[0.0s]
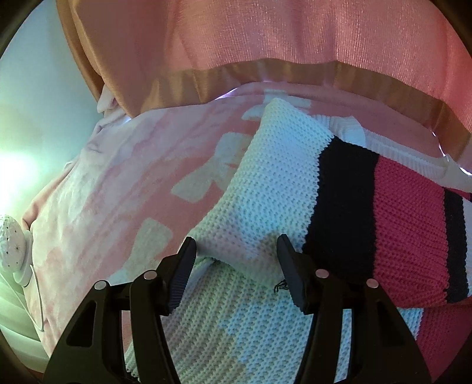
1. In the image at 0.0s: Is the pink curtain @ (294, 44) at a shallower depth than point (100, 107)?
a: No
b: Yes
b: Yes
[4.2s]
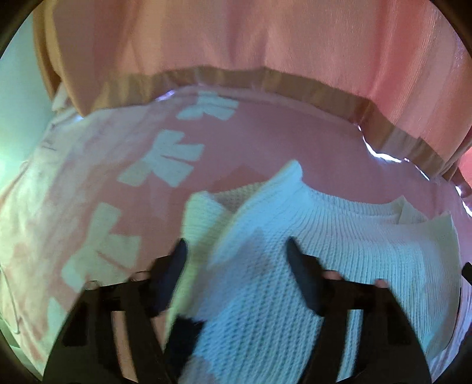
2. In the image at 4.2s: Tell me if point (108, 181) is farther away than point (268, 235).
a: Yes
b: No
a: Yes
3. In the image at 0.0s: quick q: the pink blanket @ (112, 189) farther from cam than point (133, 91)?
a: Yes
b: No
b: No
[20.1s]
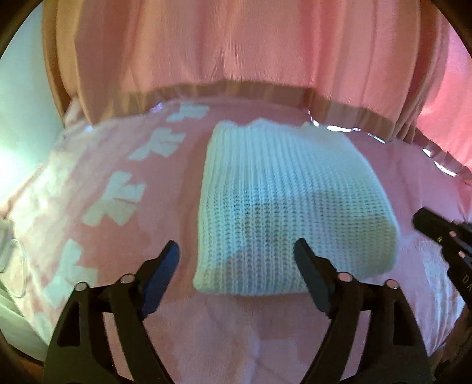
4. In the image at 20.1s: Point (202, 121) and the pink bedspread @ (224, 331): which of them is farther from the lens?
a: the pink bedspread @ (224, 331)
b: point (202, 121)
b: point (202, 121)
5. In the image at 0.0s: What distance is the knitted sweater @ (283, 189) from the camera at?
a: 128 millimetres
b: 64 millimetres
a: 128 millimetres
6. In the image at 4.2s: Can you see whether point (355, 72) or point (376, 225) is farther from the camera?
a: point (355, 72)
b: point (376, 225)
a: point (355, 72)
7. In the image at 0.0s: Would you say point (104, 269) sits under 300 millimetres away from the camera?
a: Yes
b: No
a: Yes
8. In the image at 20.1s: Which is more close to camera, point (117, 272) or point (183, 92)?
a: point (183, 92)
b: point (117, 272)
b: point (117, 272)
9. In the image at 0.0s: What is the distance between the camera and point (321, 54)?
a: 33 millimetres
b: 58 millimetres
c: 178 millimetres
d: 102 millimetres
c: 178 millimetres
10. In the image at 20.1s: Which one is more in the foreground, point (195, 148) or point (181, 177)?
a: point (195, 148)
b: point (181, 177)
b: point (181, 177)
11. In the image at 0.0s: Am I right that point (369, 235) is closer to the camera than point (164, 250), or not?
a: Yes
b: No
a: Yes
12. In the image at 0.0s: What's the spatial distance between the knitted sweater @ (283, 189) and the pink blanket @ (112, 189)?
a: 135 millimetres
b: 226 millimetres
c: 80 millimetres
b: 226 millimetres
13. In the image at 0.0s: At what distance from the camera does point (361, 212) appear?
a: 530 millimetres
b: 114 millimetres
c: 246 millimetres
b: 114 millimetres
